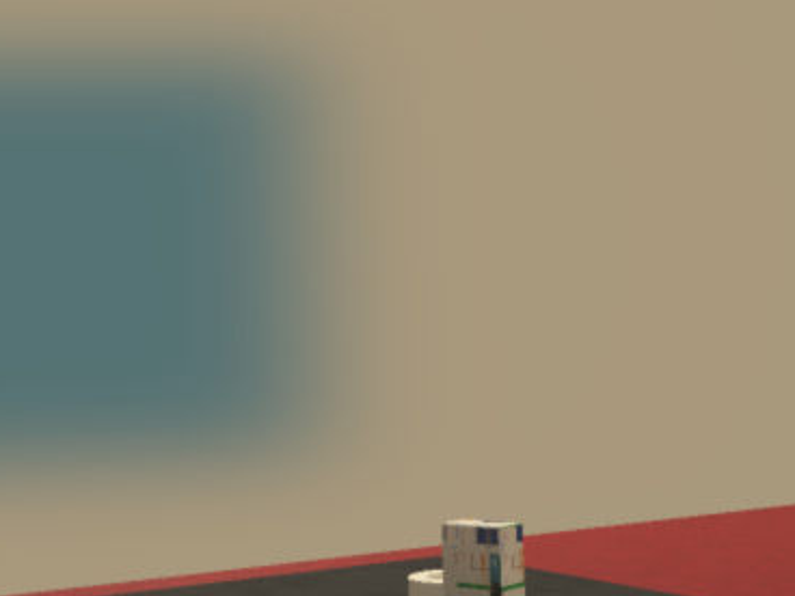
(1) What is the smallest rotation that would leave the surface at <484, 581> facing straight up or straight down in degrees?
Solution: 90°
